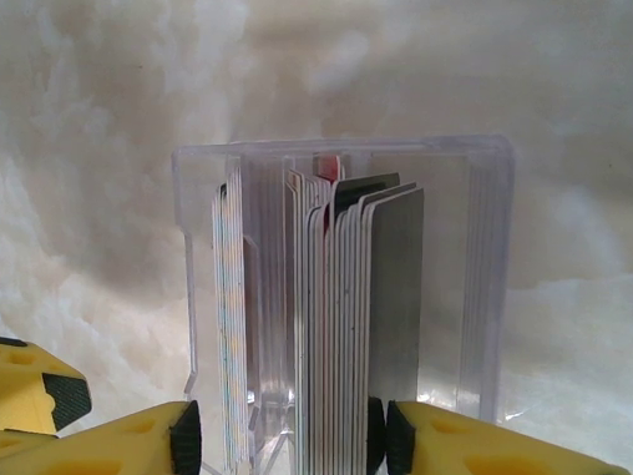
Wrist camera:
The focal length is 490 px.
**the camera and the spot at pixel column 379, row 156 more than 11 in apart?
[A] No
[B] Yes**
A

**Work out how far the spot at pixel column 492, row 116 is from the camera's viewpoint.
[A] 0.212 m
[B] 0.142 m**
B

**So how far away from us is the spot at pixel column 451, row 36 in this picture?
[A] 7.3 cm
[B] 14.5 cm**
B

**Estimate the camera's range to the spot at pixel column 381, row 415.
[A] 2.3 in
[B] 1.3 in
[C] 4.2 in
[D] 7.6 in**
C

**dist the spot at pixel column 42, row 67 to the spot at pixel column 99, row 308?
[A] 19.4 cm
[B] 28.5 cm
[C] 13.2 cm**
C

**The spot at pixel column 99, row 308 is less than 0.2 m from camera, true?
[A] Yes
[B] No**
B

